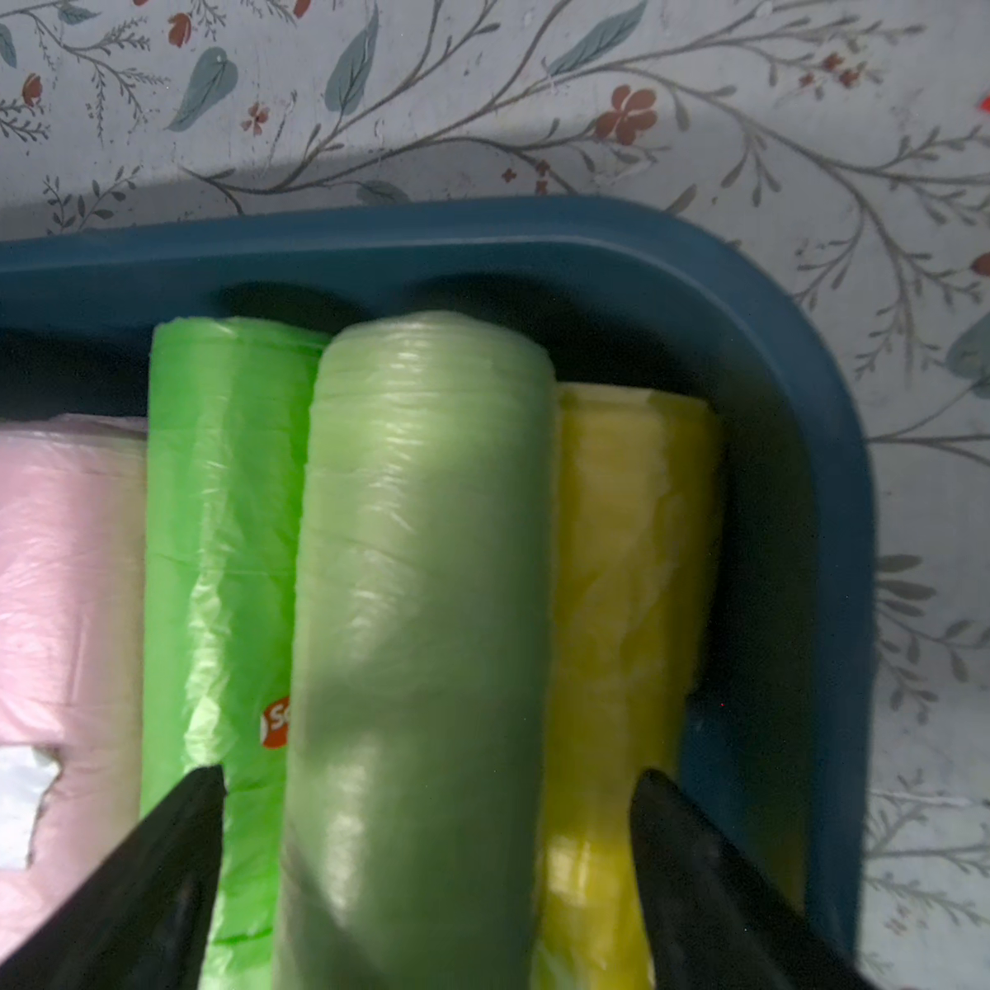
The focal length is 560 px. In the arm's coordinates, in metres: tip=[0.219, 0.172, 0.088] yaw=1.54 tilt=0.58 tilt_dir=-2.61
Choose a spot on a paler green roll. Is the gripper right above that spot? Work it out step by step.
Paler green roll: at (418, 689)
Where the gripper would land: (433, 802)
Gap right in the picture ≈ 0.001 m
Gap up in the picture ≈ 0.021 m
Picture right, in the arm's axes = (cos(yaw), sin(yaw)) = (cos(1.54), sin(1.54)) = (0.031, 1.000)
Picture up, in the arm's axes = (-sin(yaw), cos(yaw)) = (-1.000, 0.031)
Move = gap right × picture right + gap up × picture up = 0.001 × (0.031, 1.000) + 0.021 × (-1.000, 0.031) = (-0.021, 0.002) m
Target = tip + move = (0.219, 0.172) + (-0.021, 0.002) = (0.198, 0.174) m
Length of the move = √((-0.021)² + 0.002²) = 0.021 m
Lined up (within 0.02 m)? 0.021 ≥ 0.02, so no
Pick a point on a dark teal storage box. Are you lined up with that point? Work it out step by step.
Dark teal storage box: at (17, 327)
Where the gripper would land: (433, 802)
Gap right in the picture ≈ -0.150 m
Gap up in the picture ≈ 0.097 m
Picture right, in the arm's axes = (cos(yaw), sin(yaw)) = (cos(1.54), sin(1.54)) = (0.031, 1.000)
Picture up, in the arm's axes = (-sin(yaw), cos(yaw)) = (-1.000, 0.031)
Move = gap right × picture right + gap up × picture up = -0.150 × (0.031, 1.000) + 0.097 × (-1.000, 0.031) = (-0.102, -0.147) m
Target = tip + move = (0.219, 0.172) + (-0.102, -0.147) = (0.117, 0.025) m
Length of the move = √((-0.102)² + (-0.147)²) = 0.179 m
Lined up (within 0.02 m)? 0.179 ≥ 0.02, so no
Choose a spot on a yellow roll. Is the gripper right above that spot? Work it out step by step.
Yellow roll: at (638, 441)
Where the gripper would land: (433, 802)
Gap right in the picture ≈ 0.033 m
Gap up in the picture ≈ 0.060 m
Picture right, in the arm's axes = (cos(yaw), sin(yaw)) = (cos(1.54), sin(1.54)) = (0.031, 1.000)
Picture up, in the arm's axes = (-sin(yaw), cos(yaw)) = (-1.000, 0.031)
Move = gap right × picture right + gap up × picture up = 0.033 × (0.031, 1.000) + 0.060 × (-1.000, 0.031) = (-0.059, 0.035) m
Target = tip + move = (0.219, 0.172) + (-0.059, 0.035) = (0.160, 0.207) m
Length of the move = √((-0.059)² + 0.035²) = 0.069 m
Lined up (within 0.02 m)? 0.069 ≥ 0.02, so no
